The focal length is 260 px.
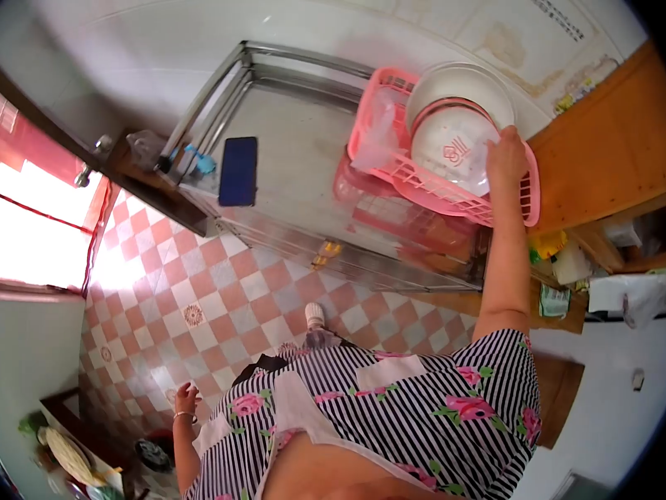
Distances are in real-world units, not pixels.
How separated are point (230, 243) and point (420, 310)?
1.234m

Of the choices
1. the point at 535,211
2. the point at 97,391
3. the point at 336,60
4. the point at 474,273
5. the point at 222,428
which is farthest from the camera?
the point at 97,391

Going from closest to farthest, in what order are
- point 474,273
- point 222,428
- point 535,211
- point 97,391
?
point 222,428, point 535,211, point 474,273, point 97,391

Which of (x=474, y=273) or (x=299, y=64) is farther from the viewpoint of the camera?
(x=474, y=273)

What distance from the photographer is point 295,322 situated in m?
1.418

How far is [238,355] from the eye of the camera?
132.2 centimetres

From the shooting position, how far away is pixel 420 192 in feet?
1.669

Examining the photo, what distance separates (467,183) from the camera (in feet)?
1.572

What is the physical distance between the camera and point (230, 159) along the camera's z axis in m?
0.488

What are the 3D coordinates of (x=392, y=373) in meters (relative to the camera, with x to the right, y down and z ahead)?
(0.073, 0.147, 0.277)

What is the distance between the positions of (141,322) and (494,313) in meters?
1.747

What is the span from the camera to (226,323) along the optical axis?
4.380 feet

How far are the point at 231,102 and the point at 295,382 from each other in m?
0.638

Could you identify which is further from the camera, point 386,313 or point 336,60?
point 386,313

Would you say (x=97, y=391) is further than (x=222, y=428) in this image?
Yes

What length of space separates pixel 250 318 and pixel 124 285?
0.895m

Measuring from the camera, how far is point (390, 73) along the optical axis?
436mm

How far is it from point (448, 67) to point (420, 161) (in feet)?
0.704

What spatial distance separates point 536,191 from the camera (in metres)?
0.431

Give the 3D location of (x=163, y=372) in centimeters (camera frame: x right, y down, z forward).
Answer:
(-103.1, 78.6, 120.3)

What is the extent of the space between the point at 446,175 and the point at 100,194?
6.896ft

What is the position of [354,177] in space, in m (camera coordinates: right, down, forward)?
(0.049, -0.163, 0.563)

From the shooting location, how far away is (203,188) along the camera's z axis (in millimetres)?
564
